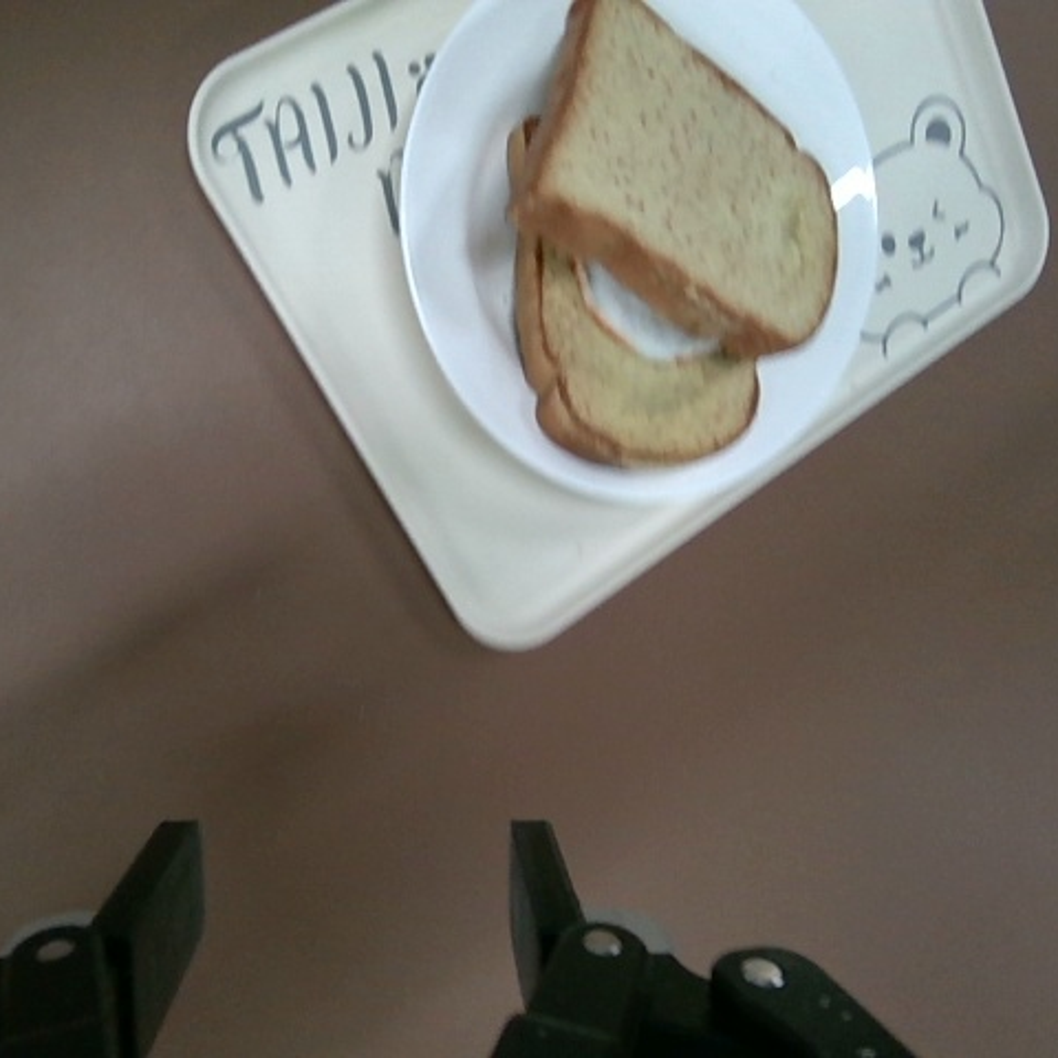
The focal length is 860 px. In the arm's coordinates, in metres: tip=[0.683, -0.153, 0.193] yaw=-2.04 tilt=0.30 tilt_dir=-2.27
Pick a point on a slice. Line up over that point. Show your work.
Slice: at (662, 177)
Spot straight below the gripper: (243, 620)
Gap right in the image ≈ 0.155 m
Gap up in the image ≈ 0.168 m
Image right, in the arm's axes = (cos(yaw), sin(yaw)) = (cos(-2.04), sin(-2.04)) = (-0.452, -0.892)
Image up, in the arm's axes = (-sin(yaw), cos(yaw)) = (0.892, -0.452)
Move = gap right × image right + gap up × image up = 0.155 × (-0.452, -0.892) + 0.168 × (0.892, -0.452) = (0.080, -0.214) m
New position = tip + move = (0.683, -0.153) + (0.080, -0.214) = (0.763, -0.367) m
Length of the move = √(0.080² + (-0.214)²) = 0.228 m
Lined up before the move (within 0.02 m)? 0.228 ≥ 0.02, so no
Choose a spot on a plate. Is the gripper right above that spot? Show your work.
Plate: at (492, 67)
Spot straight below the gripper: (243, 620)
Gap right in the image ≈ 0.113 m
Gap up in the image ≈ 0.226 m
Image right, in the arm's axes = (cos(yaw), sin(yaw)) = (cos(-2.04), sin(-2.04)) = (-0.452, -0.892)
Image up, in the arm's axes = (-sin(yaw), cos(yaw)) = (0.892, -0.452)
Move = gap right × image right + gap up × image up = 0.113 × (-0.452, -0.892) + 0.226 × (0.892, -0.452) = (0.151, -0.203) m
New position = tip + move = (0.683, -0.153) + (0.151, -0.203) = (0.834, -0.356) m
Length of the move = √(0.151² + (-0.203)²) = 0.253 m
Lined up (within 0.02 m)? 0.253 ≥ 0.02, so no
